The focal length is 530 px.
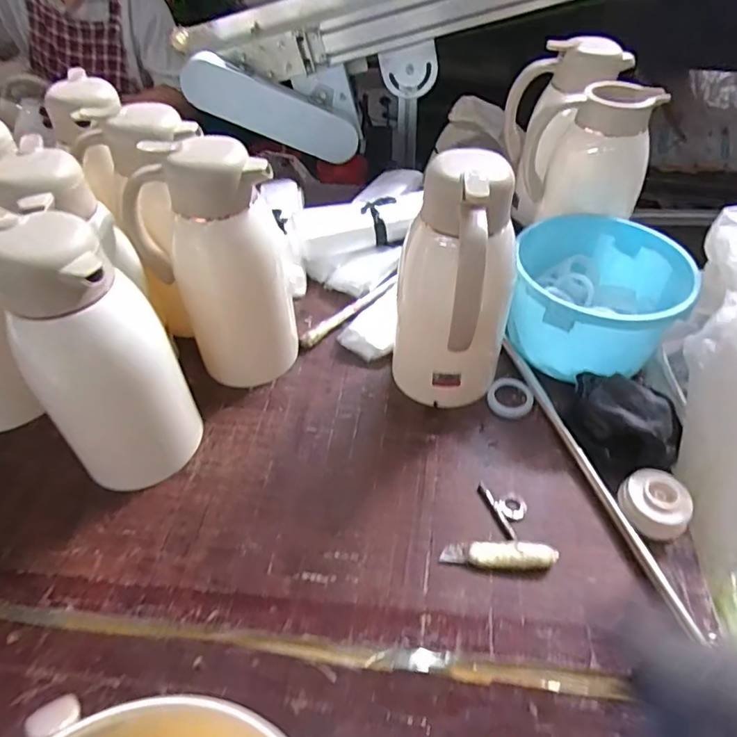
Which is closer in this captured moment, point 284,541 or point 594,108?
point 284,541

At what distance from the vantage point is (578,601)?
503 millimetres

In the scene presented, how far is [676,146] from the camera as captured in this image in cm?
202.2

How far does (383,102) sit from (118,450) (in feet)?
3.521

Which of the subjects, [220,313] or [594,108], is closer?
[220,313]

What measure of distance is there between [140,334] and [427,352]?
30.7 cm

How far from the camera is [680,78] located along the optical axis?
2170 millimetres

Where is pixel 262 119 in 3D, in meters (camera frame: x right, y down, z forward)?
(-0.210, -0.491, 1.049)

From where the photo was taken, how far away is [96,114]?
0.624m

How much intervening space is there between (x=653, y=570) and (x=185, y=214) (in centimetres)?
59.8

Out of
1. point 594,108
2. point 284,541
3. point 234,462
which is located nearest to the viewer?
point 284,541

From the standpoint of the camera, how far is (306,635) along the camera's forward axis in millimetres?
482

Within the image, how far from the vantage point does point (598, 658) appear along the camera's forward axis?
46.7cm

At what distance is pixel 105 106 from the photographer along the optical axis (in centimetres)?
65.2

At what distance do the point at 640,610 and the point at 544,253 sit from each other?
1.533 feet

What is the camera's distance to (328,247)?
81.0cm

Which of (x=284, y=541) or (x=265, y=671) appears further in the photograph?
(x=284, y=541)

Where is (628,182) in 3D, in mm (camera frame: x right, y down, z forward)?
(354, -253, 722)

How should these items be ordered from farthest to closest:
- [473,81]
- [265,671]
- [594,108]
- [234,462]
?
[473,81]
[594,108]
[234,462]
[265,671]

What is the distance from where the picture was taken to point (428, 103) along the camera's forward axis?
1882mm

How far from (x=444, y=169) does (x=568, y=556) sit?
400 millimetres

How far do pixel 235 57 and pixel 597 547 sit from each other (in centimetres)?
100.3

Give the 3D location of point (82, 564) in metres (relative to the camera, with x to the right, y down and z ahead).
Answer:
(-0.281, 0.192, 0.521)
